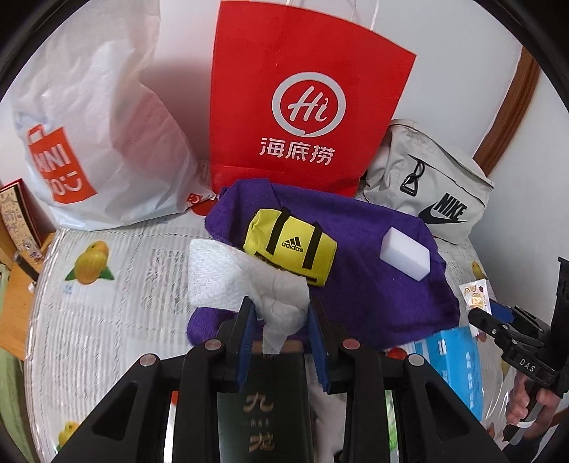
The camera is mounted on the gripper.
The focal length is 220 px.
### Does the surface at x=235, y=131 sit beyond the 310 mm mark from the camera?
No.

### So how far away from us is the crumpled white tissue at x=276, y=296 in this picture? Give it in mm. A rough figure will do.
115 mm.

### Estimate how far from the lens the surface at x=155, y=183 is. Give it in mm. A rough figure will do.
212 mm.

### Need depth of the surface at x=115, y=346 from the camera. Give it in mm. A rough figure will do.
164 mm.

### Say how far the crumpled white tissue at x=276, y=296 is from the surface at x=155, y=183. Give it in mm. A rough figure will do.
197 mm.

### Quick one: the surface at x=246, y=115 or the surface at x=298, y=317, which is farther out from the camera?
The surface at x=246, y=115.

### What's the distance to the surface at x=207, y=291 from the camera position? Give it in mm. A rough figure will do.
116 mm.

